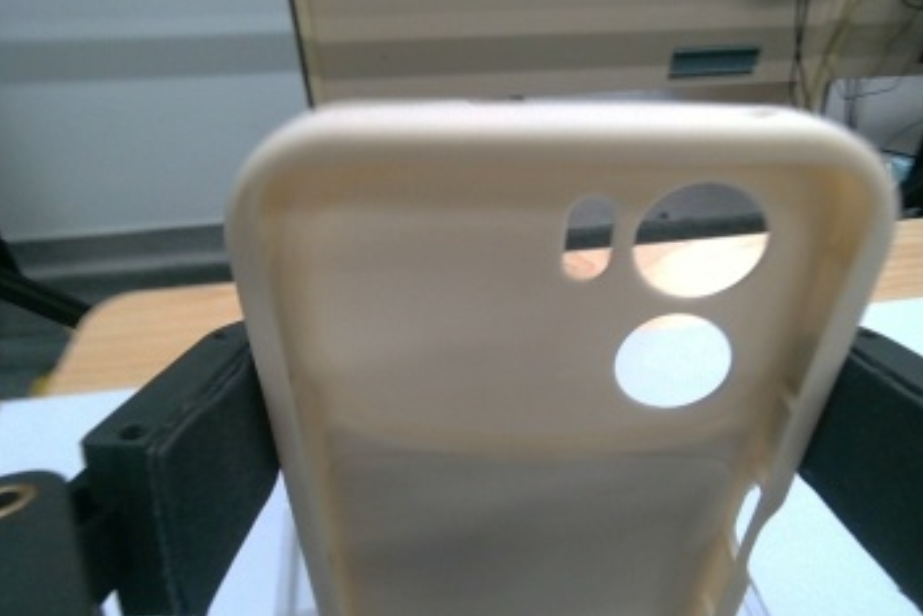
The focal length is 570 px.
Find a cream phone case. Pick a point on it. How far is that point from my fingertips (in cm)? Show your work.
Where the fingertips would meet: pixel (520, 345), depth ≈ 11.4 cm
Cream phone case: pixel (545, 388), depth ≈ 8.5 cm
Forward = object depth − fingertip depth = 8.5 − 11.4 = -2.9 cm
Right of the fingertips ≈ 0.1 cm
Down from the fingertips ≈ 0.5 cm
Straight-line distance = √(forward² + right² + down²) = √((-2.9)² + 0.1² + 0.5²) = 2.9 cm
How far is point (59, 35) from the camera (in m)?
1.036
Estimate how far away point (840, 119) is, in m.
1.493
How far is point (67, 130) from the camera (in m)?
1.140
